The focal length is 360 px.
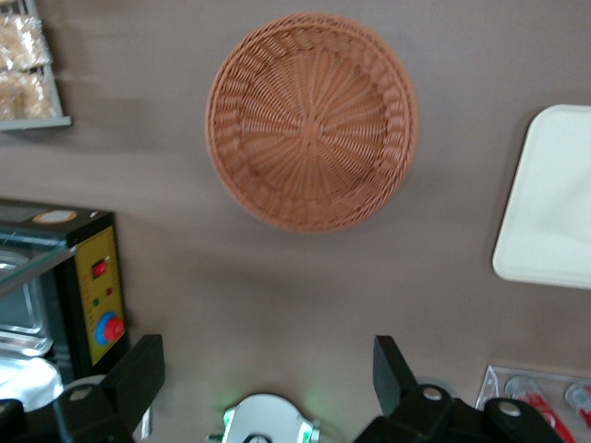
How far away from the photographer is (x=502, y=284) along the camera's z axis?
585 millimetres

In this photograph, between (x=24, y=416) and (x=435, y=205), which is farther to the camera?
(x=435, y=205)

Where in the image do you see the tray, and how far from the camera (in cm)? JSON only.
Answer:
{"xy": [554, 213], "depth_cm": 53.3}

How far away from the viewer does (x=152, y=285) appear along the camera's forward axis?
2.241ft

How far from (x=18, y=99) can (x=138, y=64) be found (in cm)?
19.1

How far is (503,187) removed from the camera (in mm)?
533

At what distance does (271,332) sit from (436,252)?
0.34 m

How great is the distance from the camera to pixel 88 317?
600 millimetres

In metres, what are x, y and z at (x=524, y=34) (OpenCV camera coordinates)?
(0.294, -0.250, 0.464)

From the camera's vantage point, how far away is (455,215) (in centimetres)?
55.7

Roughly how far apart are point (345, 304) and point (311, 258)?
0.345 ft

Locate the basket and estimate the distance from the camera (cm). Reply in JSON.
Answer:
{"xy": [313, 120], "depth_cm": 53.3}

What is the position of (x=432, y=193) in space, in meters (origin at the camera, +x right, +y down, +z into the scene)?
(0.207, -0.051, 0.550)

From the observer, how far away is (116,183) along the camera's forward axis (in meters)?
0.62

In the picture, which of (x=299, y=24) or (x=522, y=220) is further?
(x=522, y=220)

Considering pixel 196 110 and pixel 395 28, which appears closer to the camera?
pixel 395 28

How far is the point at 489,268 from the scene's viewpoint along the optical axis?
1.899 ft

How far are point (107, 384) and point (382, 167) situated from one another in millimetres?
471

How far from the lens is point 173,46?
530 millimetres
